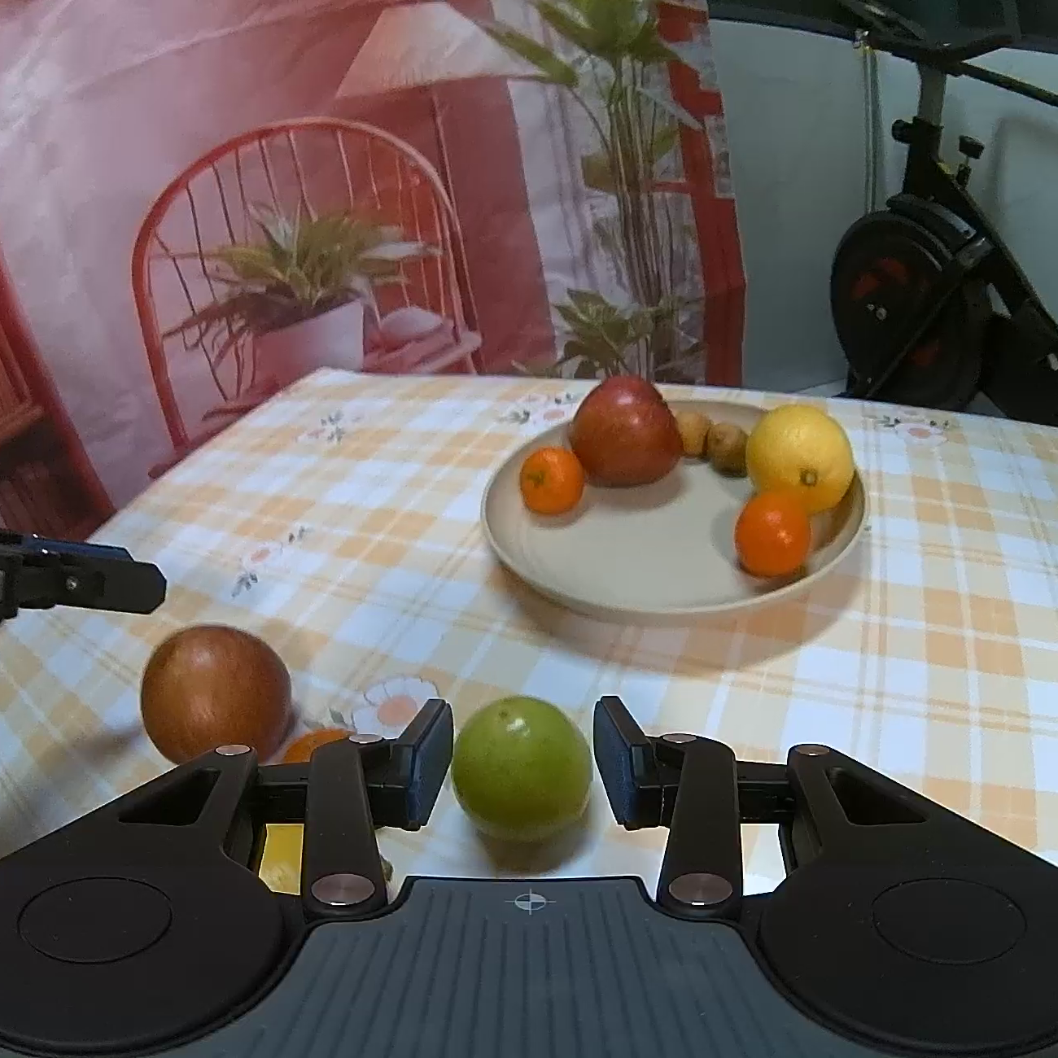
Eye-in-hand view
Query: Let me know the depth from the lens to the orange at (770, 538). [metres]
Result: 0.246 m
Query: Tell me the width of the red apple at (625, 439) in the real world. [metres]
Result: 0.055 m
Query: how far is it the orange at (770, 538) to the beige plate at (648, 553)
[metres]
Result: 0.066 m
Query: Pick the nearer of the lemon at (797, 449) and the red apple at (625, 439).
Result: the lemon
